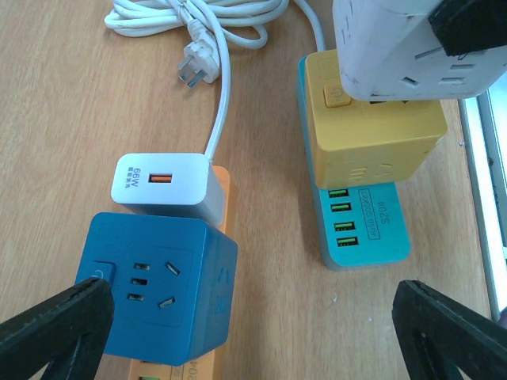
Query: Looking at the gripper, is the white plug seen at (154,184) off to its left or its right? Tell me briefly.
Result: Left, I think.
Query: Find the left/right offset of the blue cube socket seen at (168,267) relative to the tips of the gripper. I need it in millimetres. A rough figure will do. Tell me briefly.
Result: About 36 millimeters to the left.
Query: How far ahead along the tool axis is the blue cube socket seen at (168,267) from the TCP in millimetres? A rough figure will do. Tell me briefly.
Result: 32 millimeters ahead.
